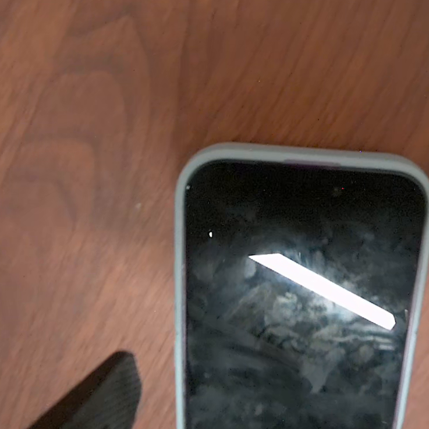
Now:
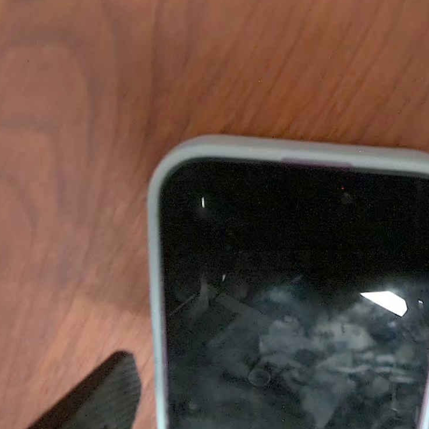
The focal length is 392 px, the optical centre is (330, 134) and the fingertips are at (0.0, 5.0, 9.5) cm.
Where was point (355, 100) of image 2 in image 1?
[342, 112]
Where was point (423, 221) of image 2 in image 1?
[398, 211]
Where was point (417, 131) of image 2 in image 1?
[393, 137]
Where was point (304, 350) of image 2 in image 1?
[302, 322]
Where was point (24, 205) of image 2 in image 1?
[66, 204]
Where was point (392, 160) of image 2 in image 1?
[373, 161]
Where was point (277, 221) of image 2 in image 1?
[280, 211]
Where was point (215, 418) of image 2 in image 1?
[226, 386]
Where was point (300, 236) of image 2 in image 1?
[299, 224]
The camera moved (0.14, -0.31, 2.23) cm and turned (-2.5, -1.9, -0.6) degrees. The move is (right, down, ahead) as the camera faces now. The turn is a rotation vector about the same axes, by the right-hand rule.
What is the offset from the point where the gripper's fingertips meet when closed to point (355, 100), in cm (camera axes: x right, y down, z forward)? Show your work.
Match in image 1: (342, 112)
Lens distortion: small
Corrected for the turn = (342, 112) rotated by (2.5, 1.9, 0.6) degrees = (355, 95)
Shift in y = 95 − 100 = -5 px, too small to triangulate
Depth by eye ≈ 9.4 cm
Right of the camera = (x − centre x) × depth / focal length = (355 − 330) × 9.4 / 392 = 0.6 cm
Down from the camera = (y − centre y) × depth / focal length = (100 − 134) × 9.4 / 392 = -0.8 cm
From the fingertips = (right, down, depth) − fingertips = (0.6, -0.8, 9.4) − (0.0, 5.0, 9.5) = (0.6, -5.8, -0.1) cm
Between the fingers? no
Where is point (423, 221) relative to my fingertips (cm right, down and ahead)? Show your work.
Match in image 1: (398, 211)
Lens distortion: small
Corrected for the turn = (398, 211) rotated by (2.5, 1.9, 0.6) degrees = (410, 195)
Shift in y = 195 − 221 = -26 px
Pixels from centre = 195 − 134 = 61 px
Depth = (focal length × move down − pixels from centre × move ahead) / shift = (392 × (-0.31) − 61 × 2.23) / (-26) = (-121.52 − 136.03) / (-26) = -257.55 / (-26) = 9.9 cm
Right of the camera = (x − centre x) × depth / focal length = (423 − 330) × 9.9 / 392 = 2.3 cm
Down from the camera = (y − centre y) × depth / focal length = (221 − 134) × 9.9 / 392 = 2.2 cm
From the fingertips = (right, down, depth) − fingertips = (2.3, 2.2, 9.9) − (0.0, 5.0, 9.5) = (2.3, -2.8, 0.4) cm
Between the fingers? no
